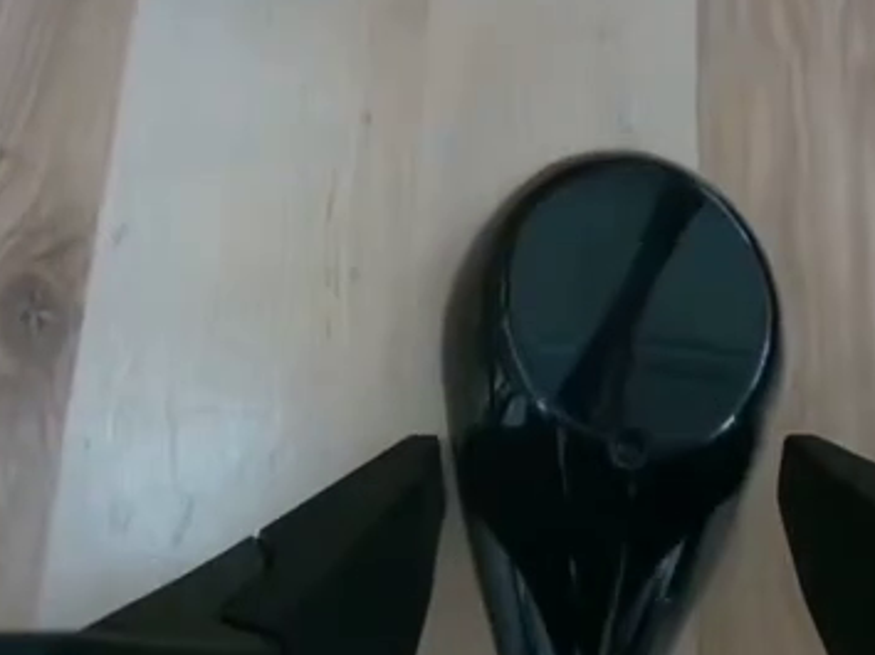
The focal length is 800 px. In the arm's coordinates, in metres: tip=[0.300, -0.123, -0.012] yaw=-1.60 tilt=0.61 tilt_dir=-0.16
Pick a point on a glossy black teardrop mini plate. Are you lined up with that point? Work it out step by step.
Glossy black teardrop mini plate: pixel (638, 310)
Where the gripper would land, going straight down: (615, 478)
Error right in the picture ≈ 0.002 m
Error up in the picture ≈ 0.021 m
Picture right, in the arm's axes = (cos(yaw), sin(yaw)) = (cos(-1.60), sin(-1.60)) = (-0.029, -1.000)
Picture up, in the arm's axes = (-sin(yaw), cos(yaw)) = (1.000, -0.029)
Move = error right × picture right + error up × picture up = 0.002 × (-0.029, -1.000) + 0.021 × (1.000, -0.029) = (0.021, -0.003) m
Goal = tip + move = (0.300, -0.123) + (0.021, -0.003) = (0.321, -0.126) m
Distance to move = √(0.021² + (-0.003)²) = 0.021 m
Lined up (within 0.02 m)? 0.021 ≥ 0.02, so no
